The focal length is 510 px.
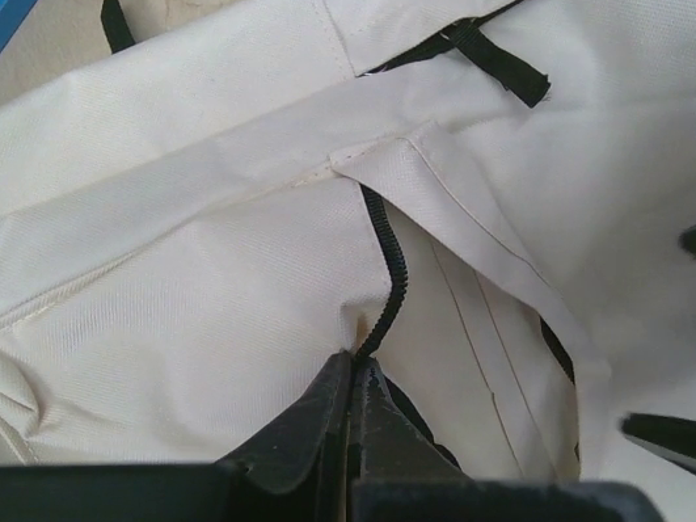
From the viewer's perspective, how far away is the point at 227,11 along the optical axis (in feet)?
0.662

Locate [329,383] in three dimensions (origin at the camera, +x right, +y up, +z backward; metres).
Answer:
(-0.004, -0.027, -0.113)

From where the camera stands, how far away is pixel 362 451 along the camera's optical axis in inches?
3.06

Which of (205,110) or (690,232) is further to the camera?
(205,110)

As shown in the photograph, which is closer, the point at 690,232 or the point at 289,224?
the point at 690,232

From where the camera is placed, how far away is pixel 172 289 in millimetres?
194

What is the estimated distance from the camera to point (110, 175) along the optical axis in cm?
21.1

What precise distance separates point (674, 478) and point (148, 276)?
22.2cm

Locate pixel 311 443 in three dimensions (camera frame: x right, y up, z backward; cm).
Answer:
(-0.6, -2.9, -8.1)

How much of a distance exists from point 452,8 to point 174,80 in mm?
110

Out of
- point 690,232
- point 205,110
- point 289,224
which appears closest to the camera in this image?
point 690,232

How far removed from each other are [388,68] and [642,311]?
0.136 meters

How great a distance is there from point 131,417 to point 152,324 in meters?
0.041

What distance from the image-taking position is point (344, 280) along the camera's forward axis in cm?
17.8

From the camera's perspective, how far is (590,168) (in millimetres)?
188

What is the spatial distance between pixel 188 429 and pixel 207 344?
0.036 metres

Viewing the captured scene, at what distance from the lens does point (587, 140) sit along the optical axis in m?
0.188

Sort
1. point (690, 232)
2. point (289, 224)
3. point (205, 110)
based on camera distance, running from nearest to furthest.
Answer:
point (690, 232) → point (289, 224) → point (205, 110)

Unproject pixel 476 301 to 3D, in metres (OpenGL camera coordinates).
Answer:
(0.052, -0.016, -0.202)

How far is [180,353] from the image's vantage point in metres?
0.197

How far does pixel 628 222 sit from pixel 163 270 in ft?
0.576

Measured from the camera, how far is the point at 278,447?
0.080m

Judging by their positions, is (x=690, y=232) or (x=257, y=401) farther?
(x=257, y=401)
